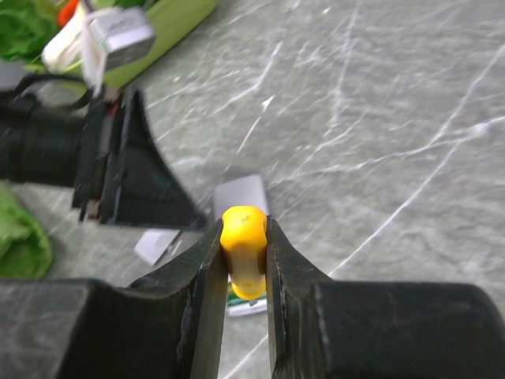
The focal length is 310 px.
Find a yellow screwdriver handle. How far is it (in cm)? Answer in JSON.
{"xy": [245, 253], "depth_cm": 11.5}
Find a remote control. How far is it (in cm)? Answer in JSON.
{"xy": [242, 195], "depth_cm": 33.4}
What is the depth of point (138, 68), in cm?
51.2
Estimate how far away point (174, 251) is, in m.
0.324
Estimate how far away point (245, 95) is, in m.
0.421
